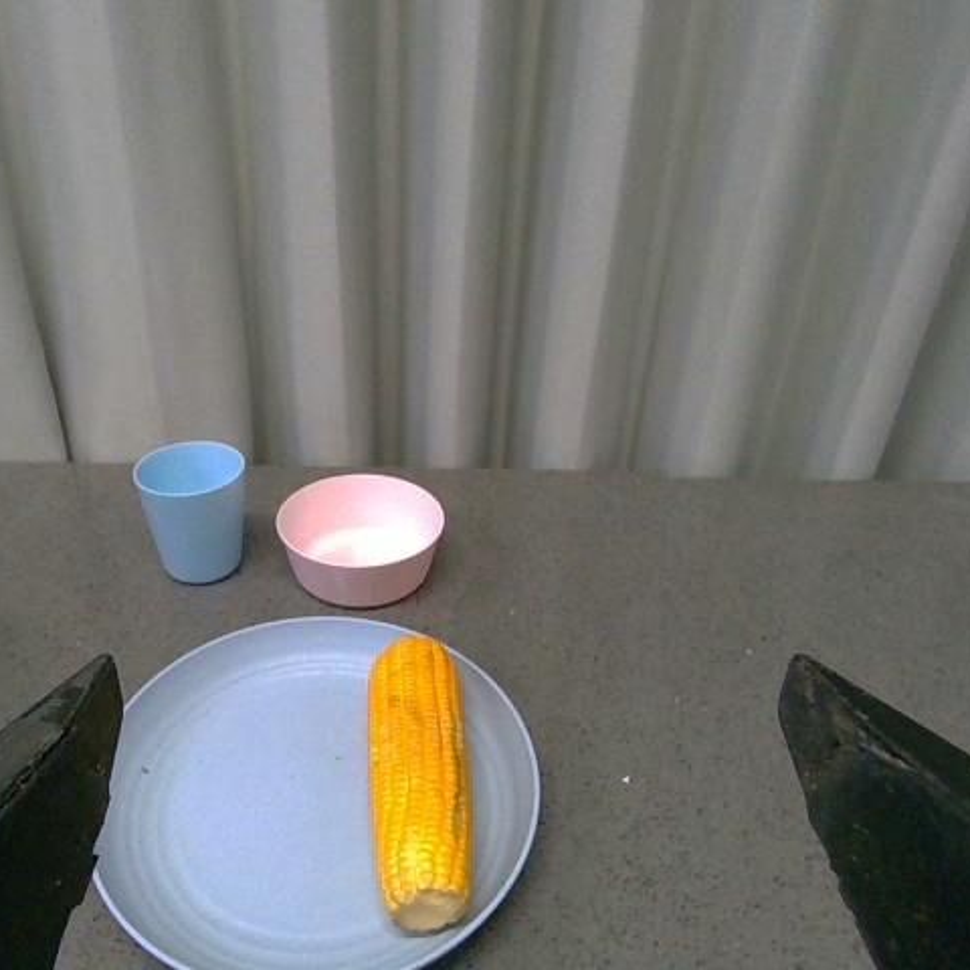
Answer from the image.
- the corn at x=419, y=768 distance from viewpoint: 0.373 m
- the corn at x=419, y=768 vertical displacement from TCP boresight, wrist camera: 0.227 m down
